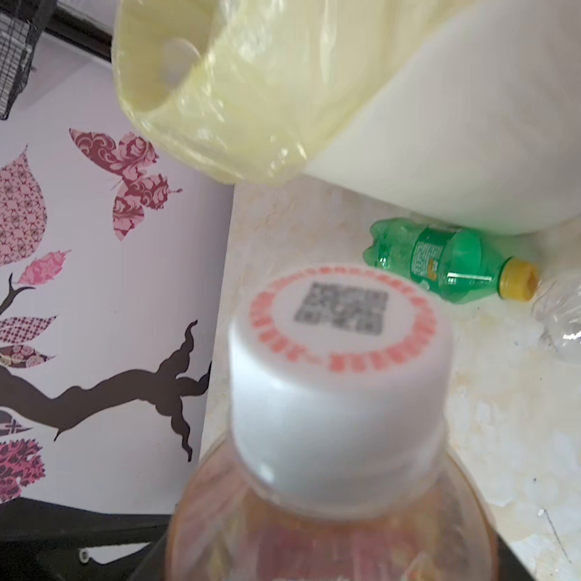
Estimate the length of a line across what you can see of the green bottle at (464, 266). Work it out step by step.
Real span ≈ 15.0 cm
Endpoints: (373, 240), (536, 288)
Span in pixels = √((536 - 373)² + (288 - 240)²) = 170 px
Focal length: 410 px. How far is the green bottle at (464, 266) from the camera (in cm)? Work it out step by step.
Depth = focal length · real span / span in pixels = 410 · 15.0 / 170 = 36.2 cm
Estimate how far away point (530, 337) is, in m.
0.333
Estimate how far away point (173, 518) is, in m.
0.077
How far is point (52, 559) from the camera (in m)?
0.174
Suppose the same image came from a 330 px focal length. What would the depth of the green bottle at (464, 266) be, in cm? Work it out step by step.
Depth = focal length · real span / span in pixels = 330 · 15.0 / 170 = 29.1 cm
